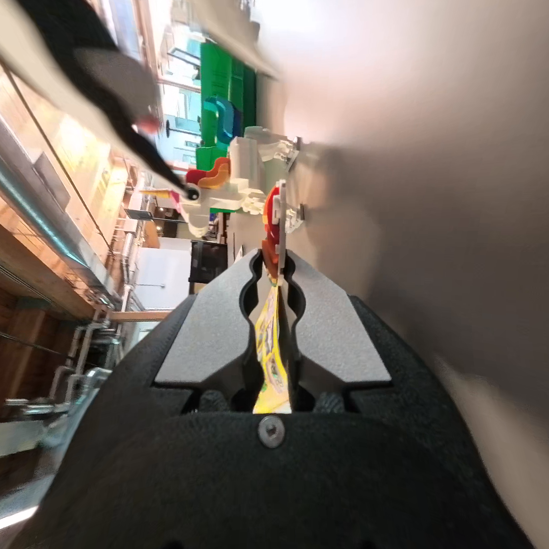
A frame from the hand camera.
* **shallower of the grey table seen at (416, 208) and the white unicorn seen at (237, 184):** The grey table.
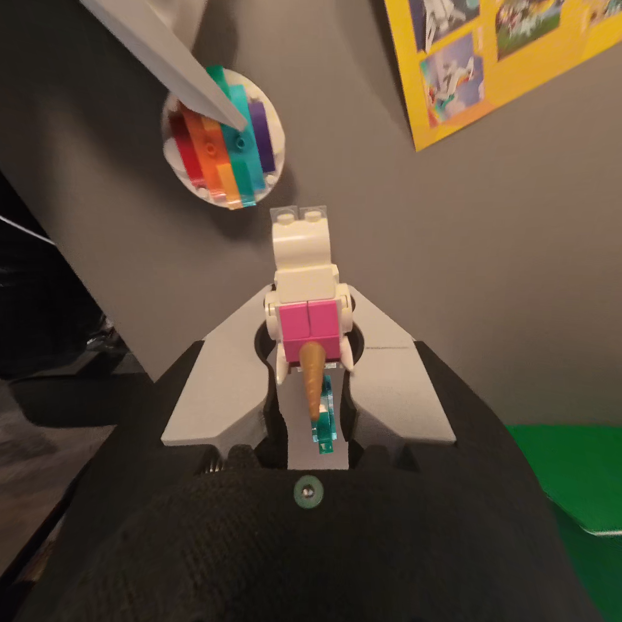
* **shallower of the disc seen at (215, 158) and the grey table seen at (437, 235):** The disc.
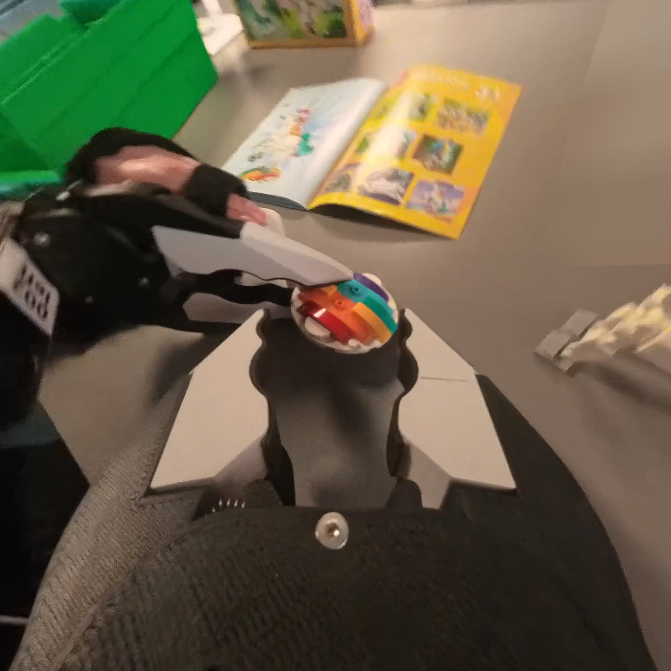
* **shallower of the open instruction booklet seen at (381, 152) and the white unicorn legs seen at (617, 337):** The white unicorn legs.
